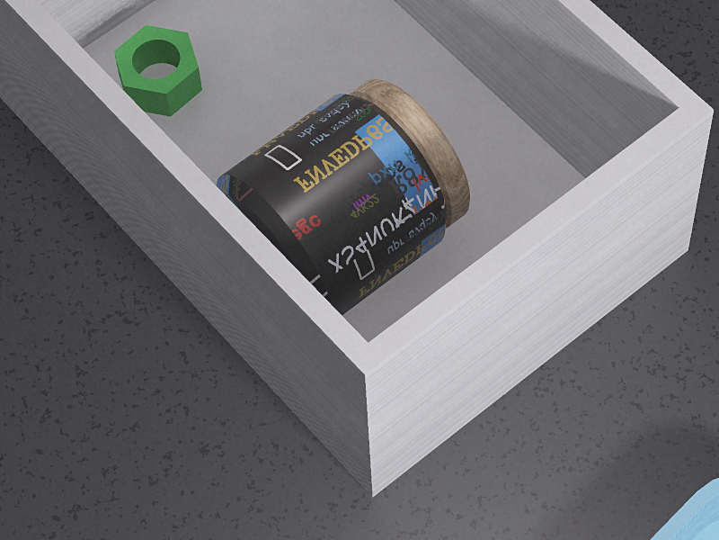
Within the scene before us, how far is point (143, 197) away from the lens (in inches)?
41.10

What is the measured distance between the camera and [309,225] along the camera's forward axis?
3.312 ft

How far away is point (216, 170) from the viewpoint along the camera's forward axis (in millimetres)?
1122

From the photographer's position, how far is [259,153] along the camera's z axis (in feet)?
3.408

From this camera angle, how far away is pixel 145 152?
996 millimetres

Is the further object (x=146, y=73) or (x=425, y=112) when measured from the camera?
(x=146, y=73)

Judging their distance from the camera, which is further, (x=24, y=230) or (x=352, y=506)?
(x=24, y=230)

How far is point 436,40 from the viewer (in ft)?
3.800

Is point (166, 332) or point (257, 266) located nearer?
point (257, 266)

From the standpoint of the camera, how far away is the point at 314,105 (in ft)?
3.740

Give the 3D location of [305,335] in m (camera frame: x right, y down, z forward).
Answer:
(-0.023, 0.028, 0.965)

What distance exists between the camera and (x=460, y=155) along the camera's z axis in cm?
112.2

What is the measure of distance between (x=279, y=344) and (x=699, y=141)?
207 mm

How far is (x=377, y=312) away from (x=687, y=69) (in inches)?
8.32

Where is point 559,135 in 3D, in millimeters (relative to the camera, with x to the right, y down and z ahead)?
(98, -66, 1108)

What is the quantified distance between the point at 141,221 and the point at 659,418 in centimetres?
26.1

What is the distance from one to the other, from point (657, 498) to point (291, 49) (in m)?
0.304

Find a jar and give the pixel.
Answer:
(353, 190)
